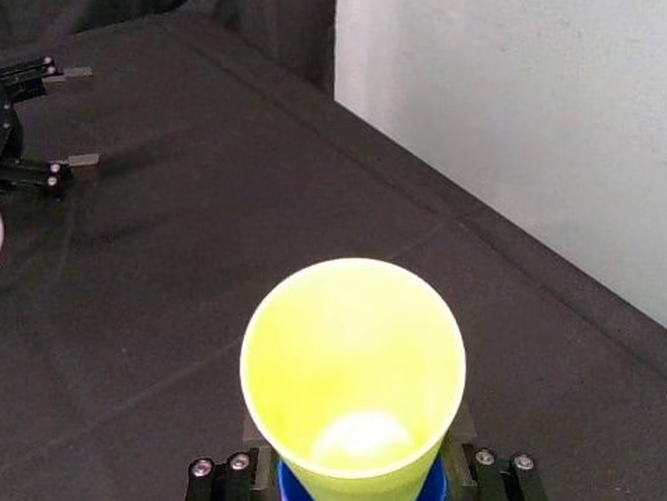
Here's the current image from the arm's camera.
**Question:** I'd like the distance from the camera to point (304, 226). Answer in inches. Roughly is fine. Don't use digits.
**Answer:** Eighteen inches.

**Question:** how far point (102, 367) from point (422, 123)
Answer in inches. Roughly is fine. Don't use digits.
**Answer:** Twenty-seven inches.

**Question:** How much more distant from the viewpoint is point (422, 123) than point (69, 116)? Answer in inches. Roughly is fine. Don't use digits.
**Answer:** Thirteen inches.

